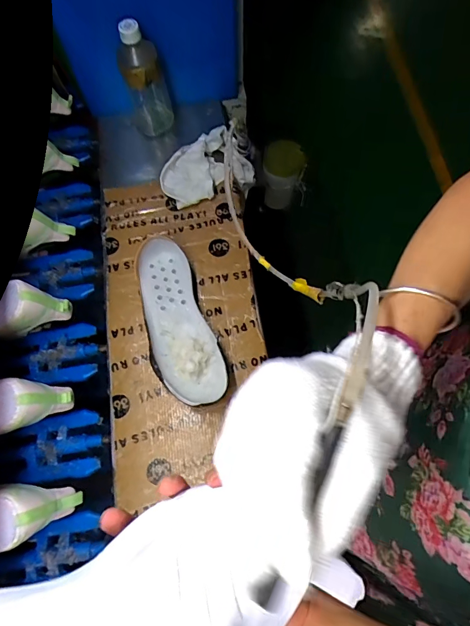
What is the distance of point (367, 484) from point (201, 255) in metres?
0.486

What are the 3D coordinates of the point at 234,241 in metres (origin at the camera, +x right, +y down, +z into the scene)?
(0.000, -0.117, 0.643)

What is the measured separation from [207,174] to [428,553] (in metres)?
0.575

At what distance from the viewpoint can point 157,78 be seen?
60.4cm

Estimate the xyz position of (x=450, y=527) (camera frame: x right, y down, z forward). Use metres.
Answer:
(0.161, 0.160, 0.296)

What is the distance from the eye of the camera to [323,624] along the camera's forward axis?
0.867 ft

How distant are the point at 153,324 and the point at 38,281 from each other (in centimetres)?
22.3

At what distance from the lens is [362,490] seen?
0.202m

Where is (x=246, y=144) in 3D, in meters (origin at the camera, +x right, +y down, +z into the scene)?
(0.020, -0.277, 0.652)

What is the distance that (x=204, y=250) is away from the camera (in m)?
0.639

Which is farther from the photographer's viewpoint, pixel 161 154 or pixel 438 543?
pixel 161 154

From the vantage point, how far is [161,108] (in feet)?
2.134

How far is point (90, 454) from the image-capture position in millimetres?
572

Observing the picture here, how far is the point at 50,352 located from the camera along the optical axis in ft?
1.988

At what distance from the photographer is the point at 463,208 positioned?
0.305 meters

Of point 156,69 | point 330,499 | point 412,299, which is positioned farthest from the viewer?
point 156,69

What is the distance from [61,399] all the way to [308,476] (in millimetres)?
460

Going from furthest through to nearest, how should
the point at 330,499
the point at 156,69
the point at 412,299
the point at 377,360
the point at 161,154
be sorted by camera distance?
the point at 161,154 > the point at 156,69 > the point at 412,299 > the point at 377,360 > the point at 330,499

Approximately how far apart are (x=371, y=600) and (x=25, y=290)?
644 millimetres

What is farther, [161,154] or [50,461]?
[161,154]

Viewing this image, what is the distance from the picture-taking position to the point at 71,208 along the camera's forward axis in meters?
0.682

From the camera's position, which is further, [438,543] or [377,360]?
[438,543]

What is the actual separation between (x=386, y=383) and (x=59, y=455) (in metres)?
0.506
